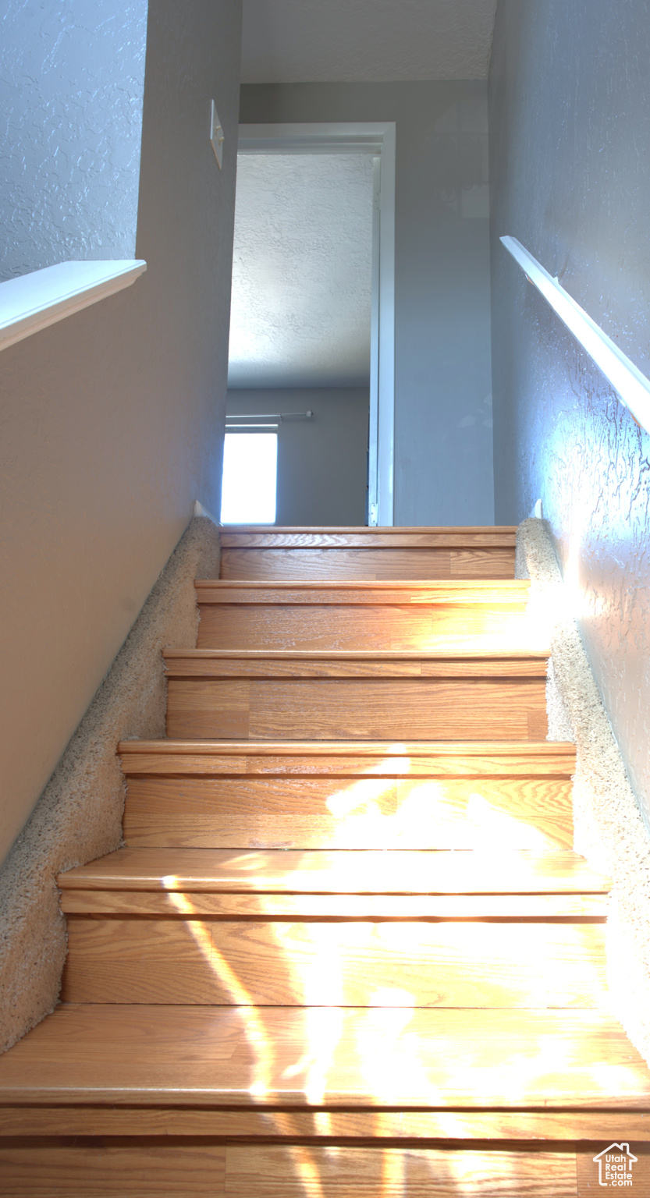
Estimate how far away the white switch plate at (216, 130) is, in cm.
220.9
